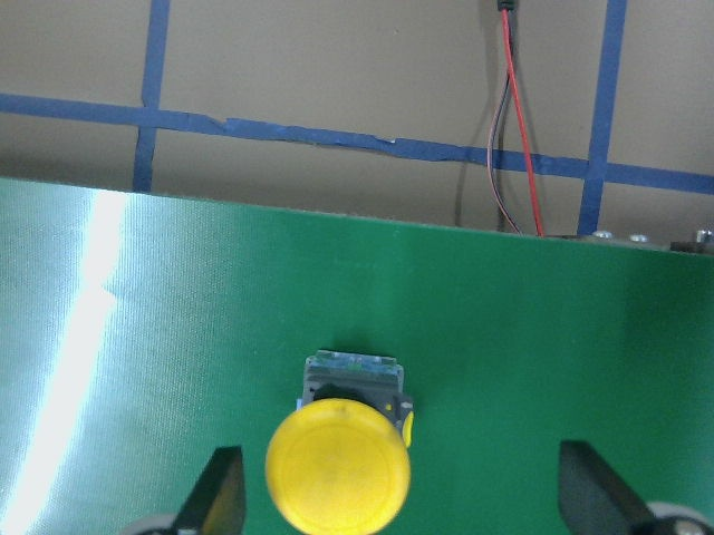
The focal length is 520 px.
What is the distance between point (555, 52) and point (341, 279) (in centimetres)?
17.0

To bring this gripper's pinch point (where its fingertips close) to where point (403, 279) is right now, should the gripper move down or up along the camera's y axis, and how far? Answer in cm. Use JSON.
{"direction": "up", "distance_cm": 5.3}

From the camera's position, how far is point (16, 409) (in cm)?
21.1

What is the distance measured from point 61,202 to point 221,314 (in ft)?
0.255

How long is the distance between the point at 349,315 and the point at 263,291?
0.036 m

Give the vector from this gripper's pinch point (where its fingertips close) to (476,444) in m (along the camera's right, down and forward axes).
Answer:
(0.035, 0.013, 0.048)

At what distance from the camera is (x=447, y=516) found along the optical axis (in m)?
0.209

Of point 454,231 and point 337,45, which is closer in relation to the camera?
point 454,231

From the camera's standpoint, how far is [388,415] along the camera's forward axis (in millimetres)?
194

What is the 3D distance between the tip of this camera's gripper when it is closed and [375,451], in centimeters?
1.4

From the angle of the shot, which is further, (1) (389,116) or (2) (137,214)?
(1) (389,116)

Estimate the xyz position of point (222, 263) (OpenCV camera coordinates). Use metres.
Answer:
(-0.054, -0.002, 0.206)

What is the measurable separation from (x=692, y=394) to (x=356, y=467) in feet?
0.454

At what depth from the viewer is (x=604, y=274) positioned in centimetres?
20.3

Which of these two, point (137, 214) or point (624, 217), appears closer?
point (137, 214)

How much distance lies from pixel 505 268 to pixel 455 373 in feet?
0.152

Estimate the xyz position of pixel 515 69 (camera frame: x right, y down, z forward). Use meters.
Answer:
(0.081, -0.102, 0.268)

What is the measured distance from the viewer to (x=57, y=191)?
0.206m

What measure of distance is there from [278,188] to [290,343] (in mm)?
100

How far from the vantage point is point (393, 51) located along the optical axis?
269 mm

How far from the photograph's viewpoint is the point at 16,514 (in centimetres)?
21.3

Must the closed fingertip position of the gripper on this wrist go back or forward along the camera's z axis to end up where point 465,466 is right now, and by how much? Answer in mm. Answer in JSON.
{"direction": "forward", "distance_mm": 48}

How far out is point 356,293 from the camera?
206 mm

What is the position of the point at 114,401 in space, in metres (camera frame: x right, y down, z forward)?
(-0.099, 0.054, 0.210)

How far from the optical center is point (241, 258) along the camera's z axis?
206 mm
